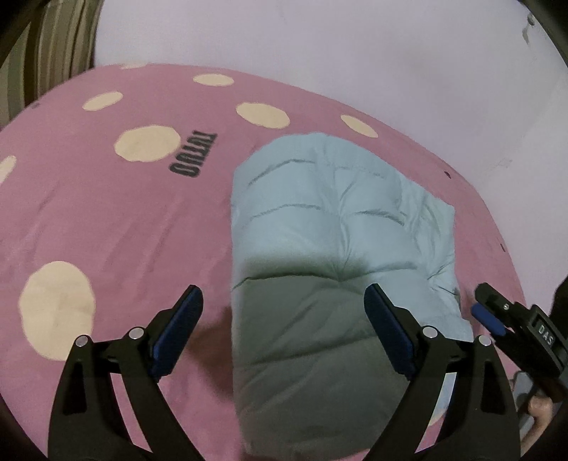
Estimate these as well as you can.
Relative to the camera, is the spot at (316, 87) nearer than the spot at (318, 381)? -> No
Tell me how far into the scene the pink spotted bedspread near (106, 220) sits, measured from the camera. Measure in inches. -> Approximately 7.2 in
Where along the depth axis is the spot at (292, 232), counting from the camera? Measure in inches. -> Approximately 6.2 in
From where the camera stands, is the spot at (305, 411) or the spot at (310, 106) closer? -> The spot at (305, 411)
